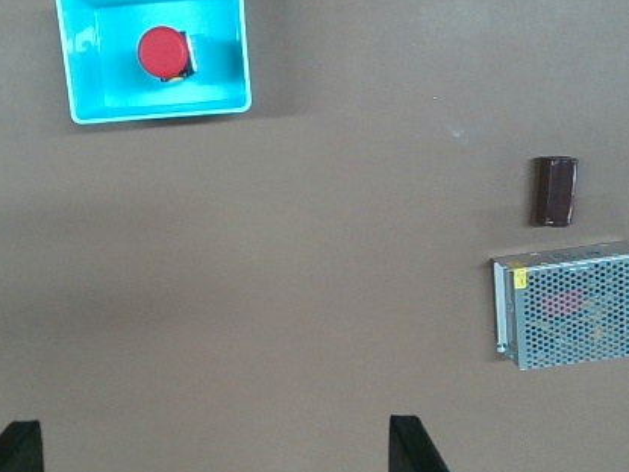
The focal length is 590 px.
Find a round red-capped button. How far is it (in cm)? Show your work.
Position in the image: (162, 52)
Endpoints: (163, 26), (163, 79)
Apparent size = 79 - 26 = 53 px
True size ≈ 4.0 cm
Depth = focal length * true size / apparent size = 590 * 4.0 / 53 = 44.5 cm
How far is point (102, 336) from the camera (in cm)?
58.2
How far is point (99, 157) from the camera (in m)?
0.544
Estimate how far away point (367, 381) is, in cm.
58.8
